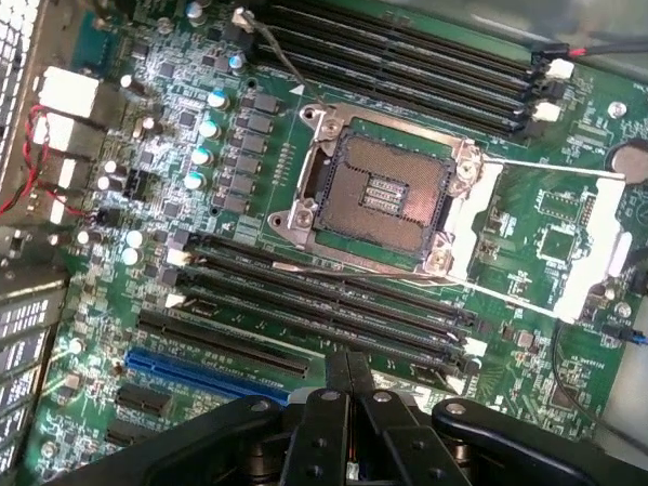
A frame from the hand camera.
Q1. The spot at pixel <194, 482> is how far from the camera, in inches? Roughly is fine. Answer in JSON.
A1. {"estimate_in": 3}

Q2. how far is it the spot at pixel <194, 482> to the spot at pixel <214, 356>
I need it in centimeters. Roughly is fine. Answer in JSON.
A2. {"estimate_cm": 14}

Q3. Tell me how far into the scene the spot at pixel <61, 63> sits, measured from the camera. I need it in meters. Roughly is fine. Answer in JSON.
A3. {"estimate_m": 0.19}

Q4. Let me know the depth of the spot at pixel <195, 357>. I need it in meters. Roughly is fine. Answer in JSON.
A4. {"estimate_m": 0.22}

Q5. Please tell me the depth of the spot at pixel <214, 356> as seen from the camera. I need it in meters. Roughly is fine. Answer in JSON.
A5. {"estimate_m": 0.22}

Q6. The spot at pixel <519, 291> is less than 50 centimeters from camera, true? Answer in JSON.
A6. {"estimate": true}

